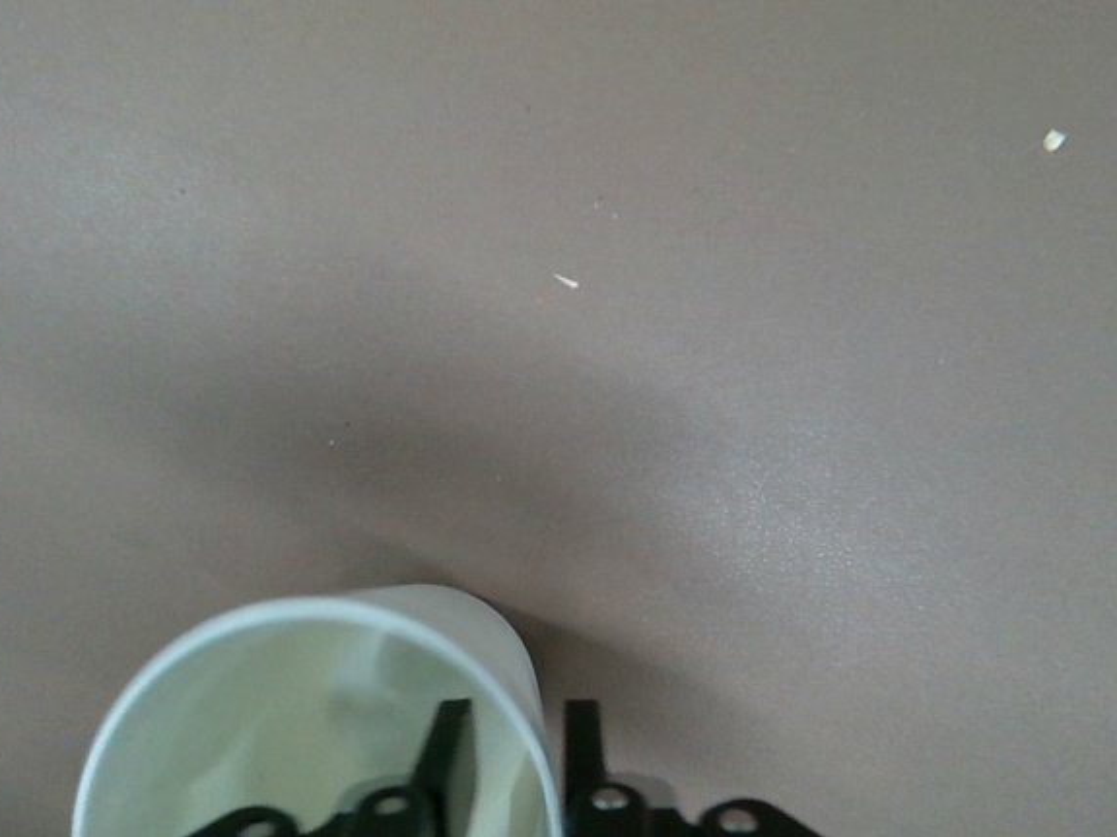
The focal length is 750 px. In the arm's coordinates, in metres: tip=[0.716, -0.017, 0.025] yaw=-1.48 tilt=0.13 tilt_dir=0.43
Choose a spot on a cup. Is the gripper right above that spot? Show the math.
Cup: pixel (292, 700)
Going straight down, the gripper lands at: (527, 705)
Error right in the image ≈ -0.052 m
Error up in the image ≈ 0.008 m
Image right, in the arm's axes = (cos(yaw), sin(yaw)) = (cos(-1.48), sin(-1.48)) = (0.091, -0.996)
Image up, in the arm's axes = (-sin(yaw), cos(yaw)) = (0.996, 0.091)
Move = error right × image right + error up × image up = -0.052 × (0.091, -0.996) + 0.008 × (0.996, 0.091) = (0.003, 0.053) m
Goal = tip + move = (0.716, -0.017) + (0.003, 0.053) = (0.719, 0.036) m
Distance to move = √(0.003² + 0.053²) = 0.053 m
Lined up (within 0.02 m)? 0.053 ≥ 0.02, so no
